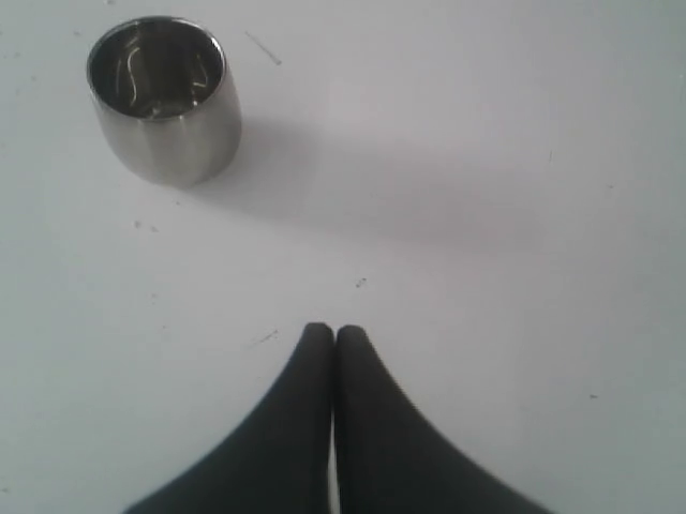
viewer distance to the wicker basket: No wicker basket visible.
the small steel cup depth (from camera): 31.7 cm.
